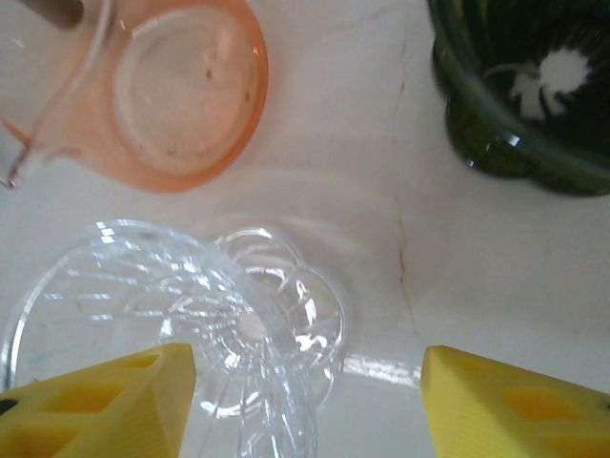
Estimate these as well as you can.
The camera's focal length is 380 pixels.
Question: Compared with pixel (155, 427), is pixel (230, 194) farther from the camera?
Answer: yes

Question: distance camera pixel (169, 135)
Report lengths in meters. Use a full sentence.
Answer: The camera is separated from pixel (169, 135) by 0.193 m.

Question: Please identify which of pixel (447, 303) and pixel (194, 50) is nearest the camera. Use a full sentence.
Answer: Measured from the camera, the closer of pixel (447, 303) and pixel (194, 50) is pixel (447, 303).

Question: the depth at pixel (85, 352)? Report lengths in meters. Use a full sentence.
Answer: The depth of pixel (85, 352) is 0.200 m.

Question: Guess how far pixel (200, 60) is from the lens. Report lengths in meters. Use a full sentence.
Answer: The camera's distance to pixel (200, 60) comes out to 0.187 m.

